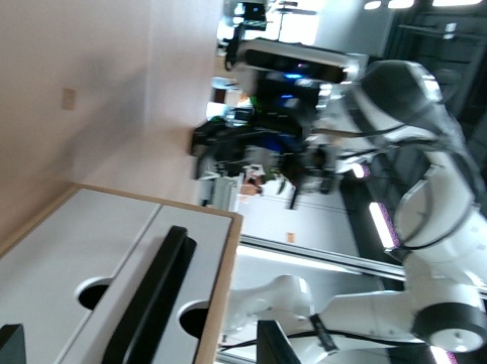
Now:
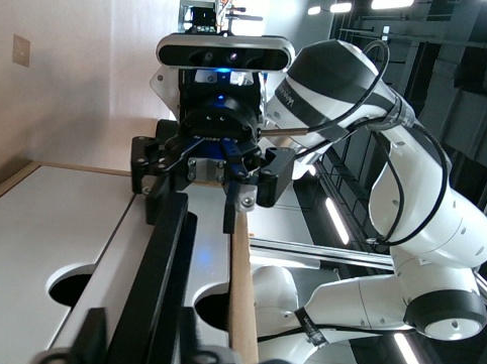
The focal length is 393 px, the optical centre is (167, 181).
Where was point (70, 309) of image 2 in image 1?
[90, 312]
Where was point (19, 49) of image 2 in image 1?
[66, 98]
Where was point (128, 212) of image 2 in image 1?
[145, 234]
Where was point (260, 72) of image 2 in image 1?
moved
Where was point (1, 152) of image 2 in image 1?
[49, 180]
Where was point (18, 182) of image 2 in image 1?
[61, 203]
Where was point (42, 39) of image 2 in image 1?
[86, 85]
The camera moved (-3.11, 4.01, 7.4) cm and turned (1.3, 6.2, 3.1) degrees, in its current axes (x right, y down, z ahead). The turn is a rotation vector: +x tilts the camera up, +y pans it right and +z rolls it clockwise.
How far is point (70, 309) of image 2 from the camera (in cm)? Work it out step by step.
Match in image 1: (90, 312)
Lens distortion: small
Corrected for the turn = (90, 312) rotated by (-1.3, -6.2, -3.1) degrees = (52, 331)
Disparity in y = 331 − 309 = 22 px
Pixels from centre = 331 − 181 = 150 px
Depth = (focal length × move down − pixels from centre × move ahead) / disparity = (393 × 4.01 − 150 × 7.4) / 22 = (1575.93 − 1110) / 22 = 465.93 / 22 = 21.2 cm
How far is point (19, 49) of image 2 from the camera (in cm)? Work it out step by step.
Match in image 1: (66, 98)
Lens distortion: small
Corrected for the turn = (66, 98) rotated by (-1.3, -6.2, -3.1) degrees = (15, 111)
Disparity in y = 111 − 49 = 62 px
Pixels from centre = 111 − 181 = -70 px
Depth = (focal length × move down − pixels from centre × move ahead) / disparity = (393 × 4.01 − (-70) × 7.4) / 62 = (1575.93 − (-518)) / 62 = 2093.93 / 62 = 33.8 cm
